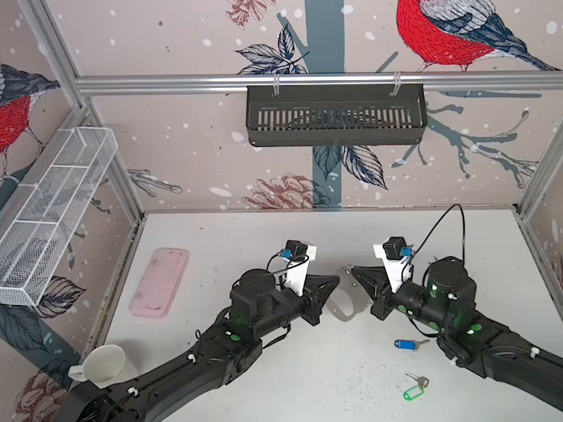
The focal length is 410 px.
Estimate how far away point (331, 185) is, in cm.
124.0
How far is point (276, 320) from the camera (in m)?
0.691
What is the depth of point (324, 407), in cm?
86.7
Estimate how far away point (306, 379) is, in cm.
90.4
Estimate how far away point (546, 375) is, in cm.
51.6
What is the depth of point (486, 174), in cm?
119.9
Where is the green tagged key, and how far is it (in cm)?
(413, 392), 88.3 cm
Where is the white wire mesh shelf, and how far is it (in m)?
(64, 184), 0.879 m
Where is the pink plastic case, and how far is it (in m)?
(154, 296), 1.030 m
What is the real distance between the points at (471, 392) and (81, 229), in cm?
100.7
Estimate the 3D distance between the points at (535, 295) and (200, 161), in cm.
98.1
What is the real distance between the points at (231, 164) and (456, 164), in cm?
65.1
